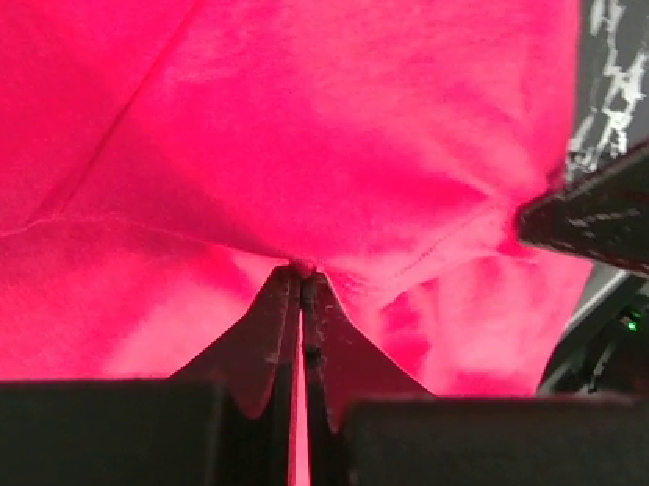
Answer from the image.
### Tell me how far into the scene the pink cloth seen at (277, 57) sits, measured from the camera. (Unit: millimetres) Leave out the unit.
137

